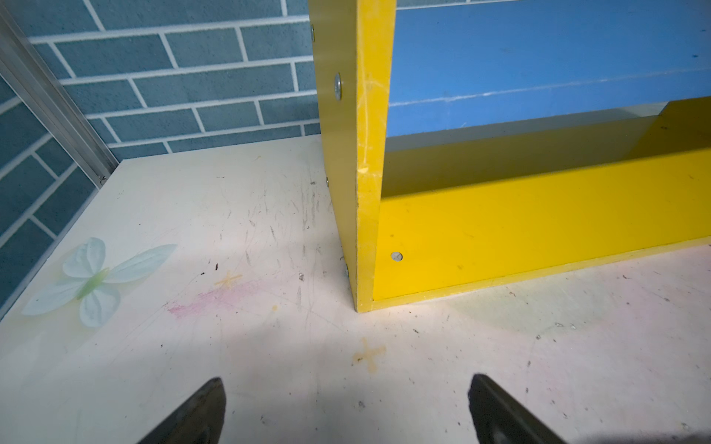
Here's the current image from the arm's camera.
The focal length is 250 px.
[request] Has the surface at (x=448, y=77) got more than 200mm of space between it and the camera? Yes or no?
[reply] No
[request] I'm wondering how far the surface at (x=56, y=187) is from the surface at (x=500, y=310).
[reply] Approximately 546mm
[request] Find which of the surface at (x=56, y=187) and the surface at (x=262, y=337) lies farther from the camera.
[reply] The surface at (x=56, y=187)
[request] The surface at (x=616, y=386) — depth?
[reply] Approximately 157mm
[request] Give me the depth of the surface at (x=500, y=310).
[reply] Approximately 190mm
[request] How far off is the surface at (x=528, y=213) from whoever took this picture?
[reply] Approximately 239mm
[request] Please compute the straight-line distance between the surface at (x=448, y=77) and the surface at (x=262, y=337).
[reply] Approximately 190mm
